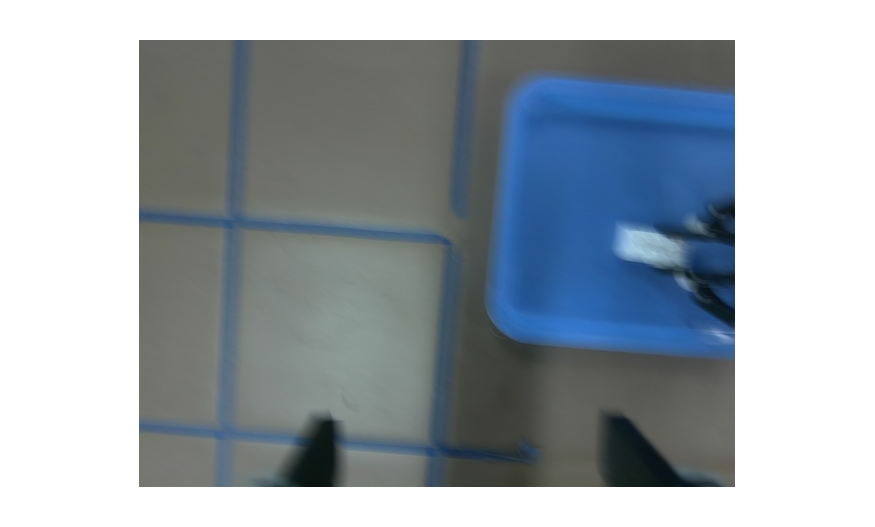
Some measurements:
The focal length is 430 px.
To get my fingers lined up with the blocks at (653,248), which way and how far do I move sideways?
Right by 8.2 inches
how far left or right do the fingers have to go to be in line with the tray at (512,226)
Right by 2.3 inches
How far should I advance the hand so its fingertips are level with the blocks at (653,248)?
Roughly 11.7 inches
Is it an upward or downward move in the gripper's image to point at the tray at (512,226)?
Up
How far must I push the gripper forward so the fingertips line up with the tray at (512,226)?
Roughly 11.4 inches
